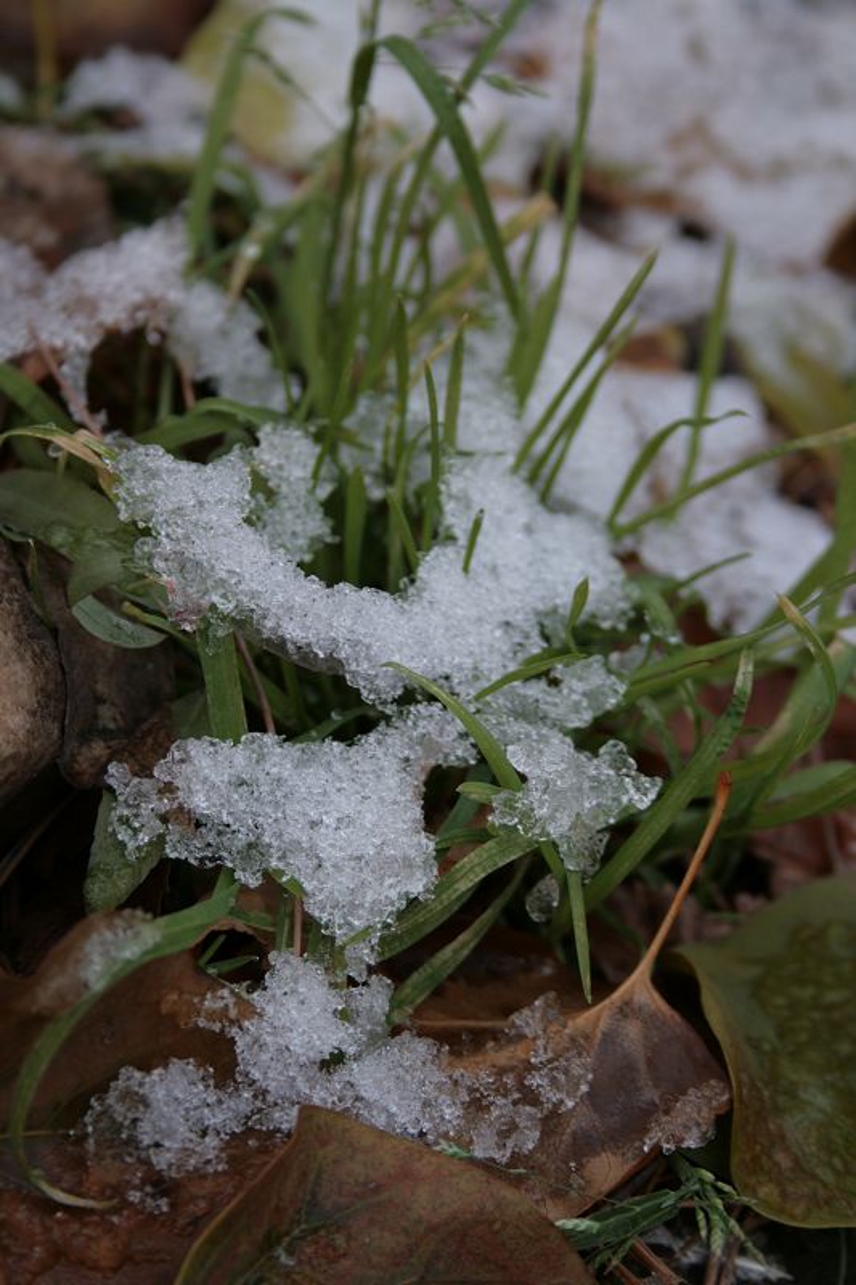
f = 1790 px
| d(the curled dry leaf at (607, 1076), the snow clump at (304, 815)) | 5.6 cm. |
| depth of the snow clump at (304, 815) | 24.7 cm. |
